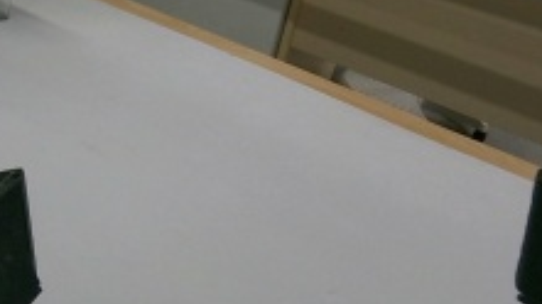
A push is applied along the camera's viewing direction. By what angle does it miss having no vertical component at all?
27°
